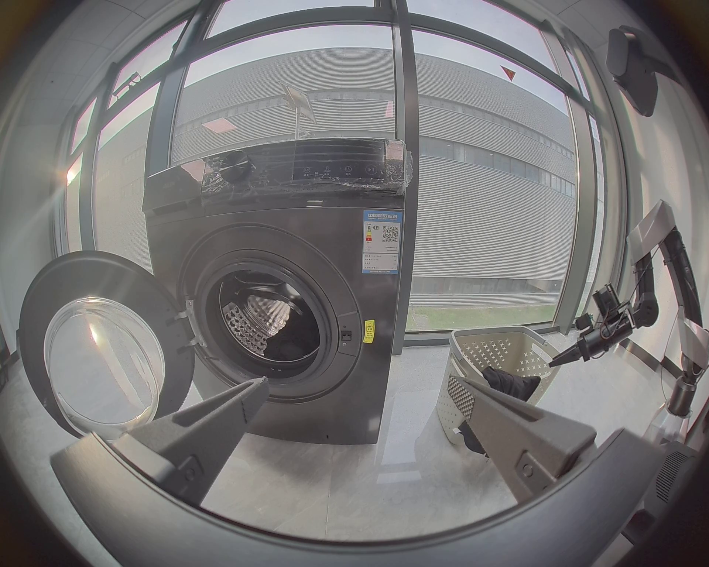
Q1. Not the pixel distance, the real one: how far is the spot at <492, 275> from the spot at <323, 414> in inches? A rough figure will do.
A1. 43

Q2. How far does the spot at <192, 172> lie from the point of view of this shot in inches? A rough figure will do.
A2. 11

Q3. Please estimate how far the spot at <431, 327> lies from the spot at <192, 172>. In inches, please. A rough figure will do.
A3. 49

Q4. Guess how far the spot at <323, 414> is from the lens. In inches, please. A rough figure will do.
A4. 18

